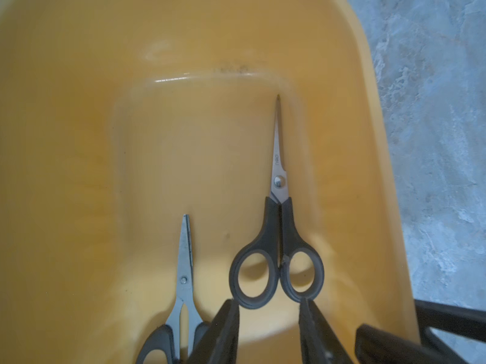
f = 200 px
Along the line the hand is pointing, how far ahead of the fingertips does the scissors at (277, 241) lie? roughly 43 millimeters
